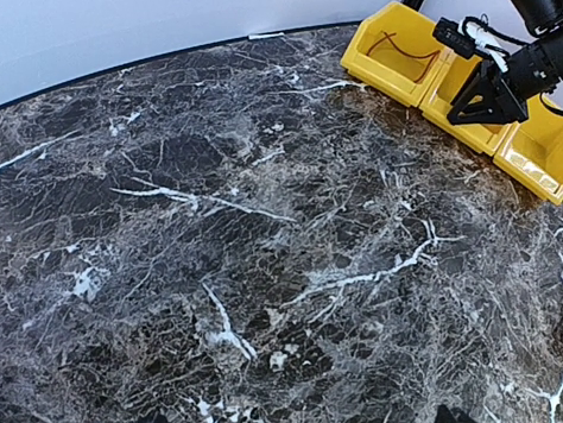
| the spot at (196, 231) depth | 34.2 cm. |
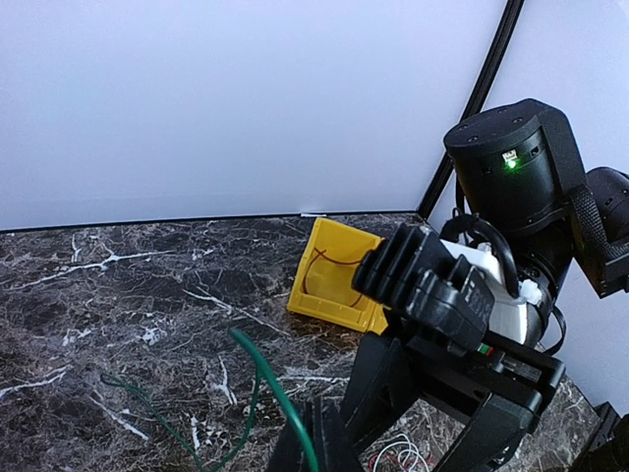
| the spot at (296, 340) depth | 46.0 cm. |
